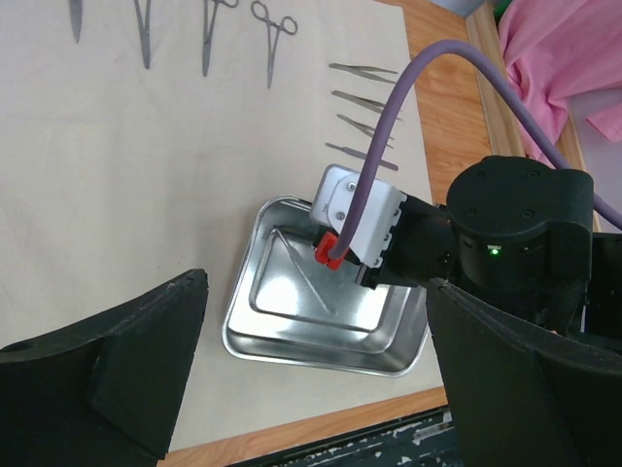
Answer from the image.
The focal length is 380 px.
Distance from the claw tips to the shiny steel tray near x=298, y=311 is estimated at 288 millimetres.
